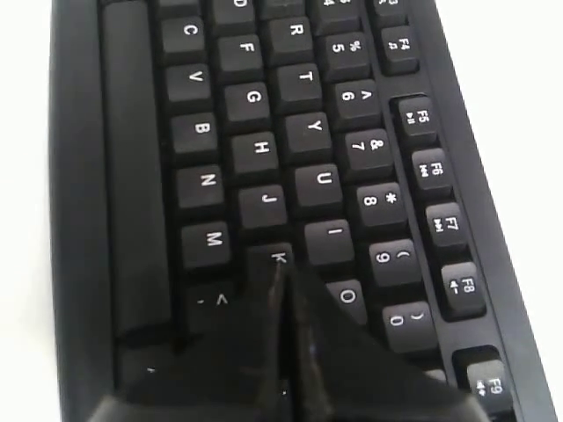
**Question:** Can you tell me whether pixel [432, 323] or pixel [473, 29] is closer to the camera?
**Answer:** Pixel [432, 323], it seems.

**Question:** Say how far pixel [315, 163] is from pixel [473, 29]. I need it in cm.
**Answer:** Around 9 cm, point to point.

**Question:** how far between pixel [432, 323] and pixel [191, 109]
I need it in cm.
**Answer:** They're about 10 cm apart.

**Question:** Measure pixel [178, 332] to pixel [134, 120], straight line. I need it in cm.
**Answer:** About 7 cm apart.

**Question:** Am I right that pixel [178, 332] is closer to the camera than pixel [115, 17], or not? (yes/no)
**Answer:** Yes

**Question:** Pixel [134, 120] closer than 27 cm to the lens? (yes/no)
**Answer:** Yes

